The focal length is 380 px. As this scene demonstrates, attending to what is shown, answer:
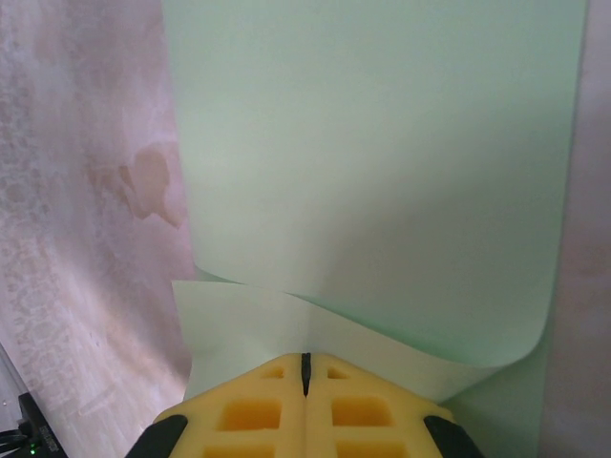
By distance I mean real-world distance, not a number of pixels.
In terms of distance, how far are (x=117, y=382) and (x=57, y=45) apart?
0.17 meters

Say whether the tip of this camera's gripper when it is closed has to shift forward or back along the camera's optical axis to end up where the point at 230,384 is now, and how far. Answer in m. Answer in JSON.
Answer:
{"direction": "back", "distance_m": 0.018}

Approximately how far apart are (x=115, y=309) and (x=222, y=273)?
10.3cm

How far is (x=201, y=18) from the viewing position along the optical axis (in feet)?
0.32

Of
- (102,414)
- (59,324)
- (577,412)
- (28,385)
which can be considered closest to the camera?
(577,412)

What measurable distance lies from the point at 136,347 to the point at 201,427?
0.440 ft

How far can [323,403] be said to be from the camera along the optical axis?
6.8 centimetres

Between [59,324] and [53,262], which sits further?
[59,324]

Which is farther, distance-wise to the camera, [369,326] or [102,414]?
[102,414]

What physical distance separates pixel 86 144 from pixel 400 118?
0.16 meters

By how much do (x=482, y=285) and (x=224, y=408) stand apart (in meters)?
0.05

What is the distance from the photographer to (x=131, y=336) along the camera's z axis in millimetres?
178

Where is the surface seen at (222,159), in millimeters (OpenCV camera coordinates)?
(-23, -20, 104)

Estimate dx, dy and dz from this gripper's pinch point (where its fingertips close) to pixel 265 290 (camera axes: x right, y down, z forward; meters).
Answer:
(-0.011, -0.020, 0.008)

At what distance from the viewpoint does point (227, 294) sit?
0.369 ft

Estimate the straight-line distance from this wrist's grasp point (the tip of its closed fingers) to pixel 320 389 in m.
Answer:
0.02

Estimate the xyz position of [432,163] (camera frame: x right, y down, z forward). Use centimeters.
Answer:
(2.2, -1.2, 6.5)

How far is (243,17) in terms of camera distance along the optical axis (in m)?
0.09

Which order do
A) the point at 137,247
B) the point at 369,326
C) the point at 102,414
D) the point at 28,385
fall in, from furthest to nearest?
the point at 28,385 > the point at 102,414 > the point at 137,247 > the point at 369,326

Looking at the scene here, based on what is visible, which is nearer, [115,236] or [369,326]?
[369,326]

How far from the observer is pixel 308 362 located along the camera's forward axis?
0.277 feet

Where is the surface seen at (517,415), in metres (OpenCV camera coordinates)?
(0.036, 0.031, 0.064)

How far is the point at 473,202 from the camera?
0.06 m

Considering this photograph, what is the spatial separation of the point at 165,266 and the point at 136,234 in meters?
0.02

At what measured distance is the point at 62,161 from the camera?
19.6 cm

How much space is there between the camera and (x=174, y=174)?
0.404ft

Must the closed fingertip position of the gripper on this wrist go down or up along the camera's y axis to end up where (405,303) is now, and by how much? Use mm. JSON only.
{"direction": "up", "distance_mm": 21}
